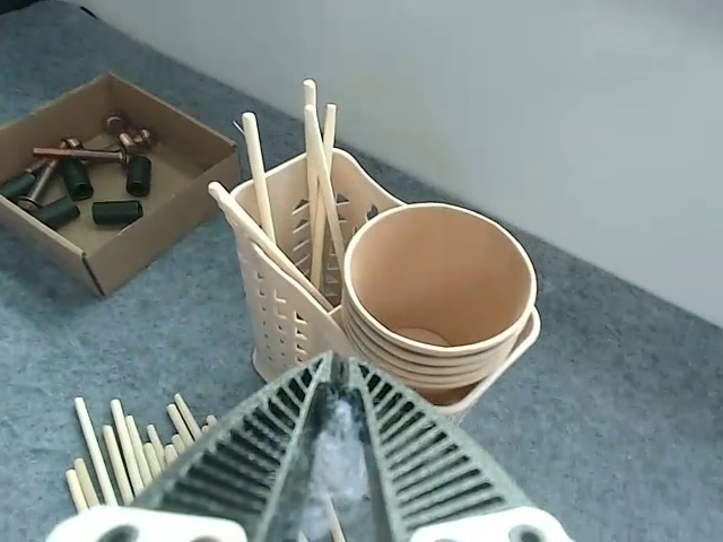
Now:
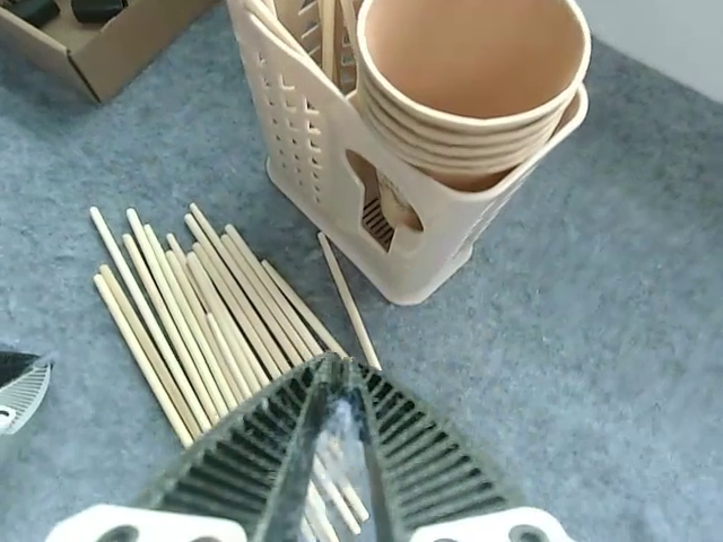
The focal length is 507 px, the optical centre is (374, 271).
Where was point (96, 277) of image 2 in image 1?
[69, 472]
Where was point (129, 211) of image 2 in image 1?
[113, 402]
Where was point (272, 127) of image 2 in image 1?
[262, 327]
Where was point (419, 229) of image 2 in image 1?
hidden
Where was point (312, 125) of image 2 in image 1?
[299, 332]
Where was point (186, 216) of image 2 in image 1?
[170, 406]
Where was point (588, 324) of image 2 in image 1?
[568, 520]
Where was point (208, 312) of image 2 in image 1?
hidden
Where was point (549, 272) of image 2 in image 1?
[525, 464]
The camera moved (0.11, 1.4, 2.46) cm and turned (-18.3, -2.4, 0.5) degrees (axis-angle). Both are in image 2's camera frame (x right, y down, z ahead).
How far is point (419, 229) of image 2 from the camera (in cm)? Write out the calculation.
In image 1: hidden, so can't triangulate
Depth by eye ≈ 22.2 cm
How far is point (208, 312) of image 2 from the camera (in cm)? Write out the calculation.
In image 1: hidden, so can't triangulate
Depth by eye ≈ 30.5 cm
